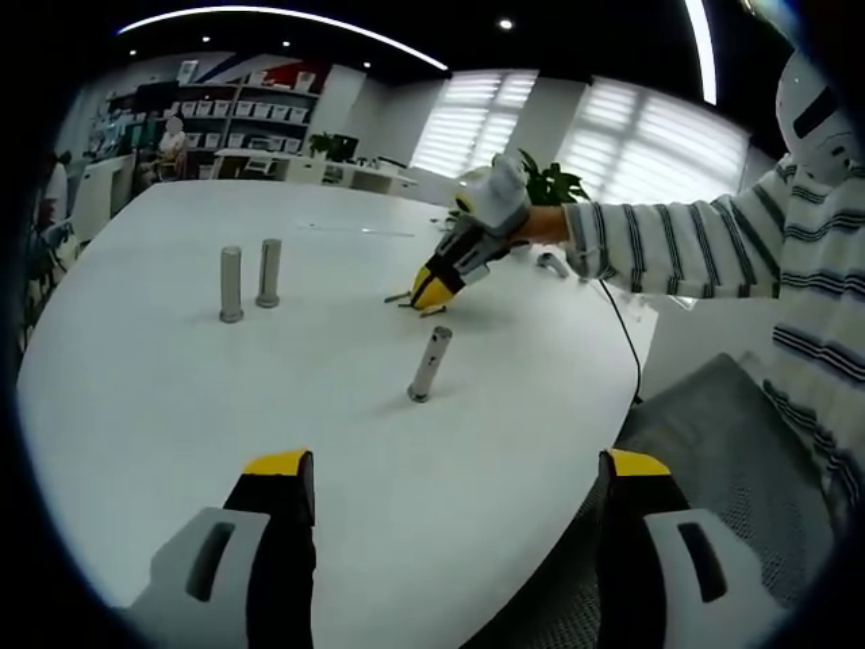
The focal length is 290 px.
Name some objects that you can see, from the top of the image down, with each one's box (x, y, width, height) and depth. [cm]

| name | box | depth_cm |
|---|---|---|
| white window blind | [411, 70, 126, 107] | 294.5 |
| green potted plant | [310, 133, 24, 27] | 256.4 |
| white desk | [212, 149, 206, 46] | 326.6 |
| green potted plant | [519, 149, 70, 57] | 82.6 |
| gray chair | [238, 157, 38, 23] | 308.3 |
| gray metal cylinder | [255, 239, 26, 69] | 23.8 |
| gray metal cylinder | [220, 246, 23, 77] | 20.0 |
| gray metal cylinder | [407, 326, 46, 77] | 19.4 |

